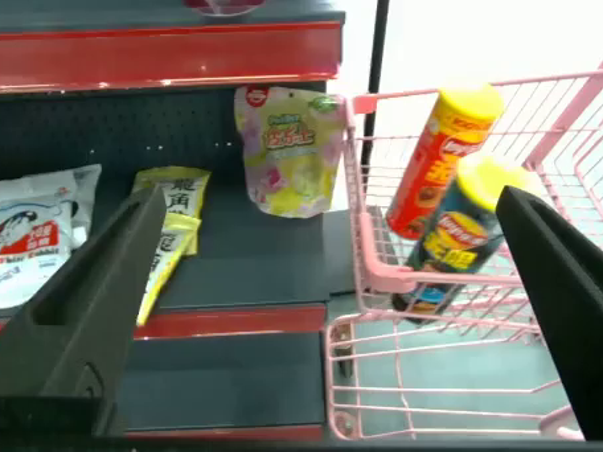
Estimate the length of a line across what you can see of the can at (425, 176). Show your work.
Physical size ≈ 21.4 cm
Opposite edges: (394, 230), (479, 86)
Size in the image = √((479 − 394)² + (230 − 86)²) = 167 px
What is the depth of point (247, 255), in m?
0.704
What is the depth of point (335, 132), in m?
0.678
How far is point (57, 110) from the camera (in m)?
0.726
